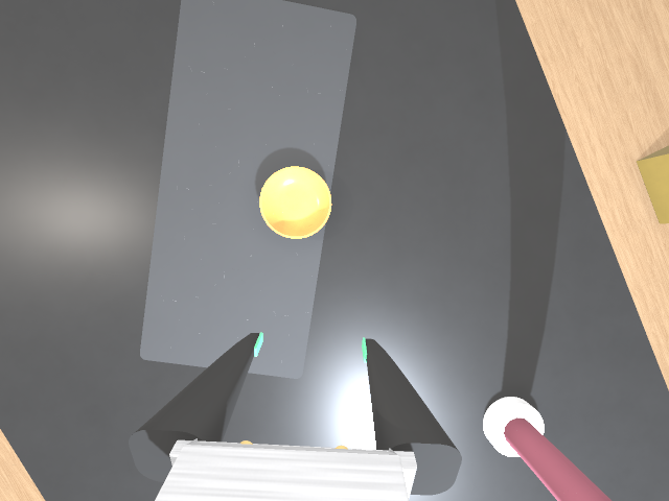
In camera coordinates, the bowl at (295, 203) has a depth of 40 cm.
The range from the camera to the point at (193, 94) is 39 cm.
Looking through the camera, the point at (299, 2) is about 39 cm away.
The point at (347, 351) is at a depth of 43 cm.
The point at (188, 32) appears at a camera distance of 38 cm.
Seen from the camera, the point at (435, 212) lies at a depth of 42 cm.
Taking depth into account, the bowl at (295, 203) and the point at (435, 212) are 22 cm apart.
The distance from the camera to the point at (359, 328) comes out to 42 cm.
